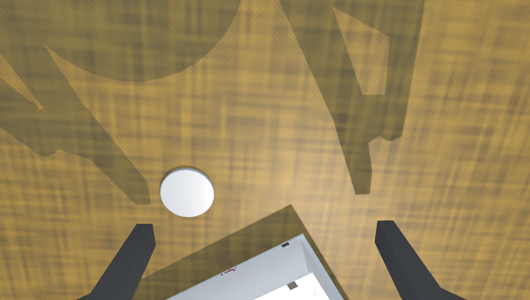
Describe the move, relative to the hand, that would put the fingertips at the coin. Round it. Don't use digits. Three centimetres left; one centimetre up; one centimetre forward.
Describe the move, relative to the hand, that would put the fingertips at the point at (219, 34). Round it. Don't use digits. Two centimetres left; seven centimetres up; two centimetres forward.
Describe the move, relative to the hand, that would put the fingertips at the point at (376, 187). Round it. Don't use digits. Five centimetres right; one centimetre up; two centimetres forward.
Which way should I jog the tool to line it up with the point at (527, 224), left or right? Right.
